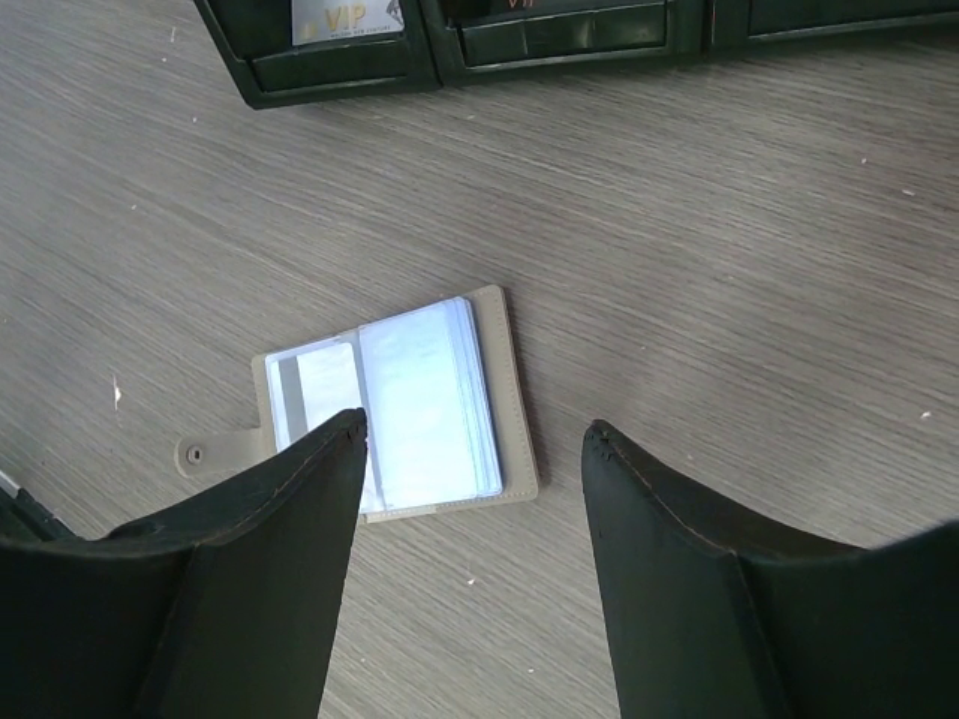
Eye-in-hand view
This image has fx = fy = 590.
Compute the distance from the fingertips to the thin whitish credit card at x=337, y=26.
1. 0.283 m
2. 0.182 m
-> 1. 0.283 m
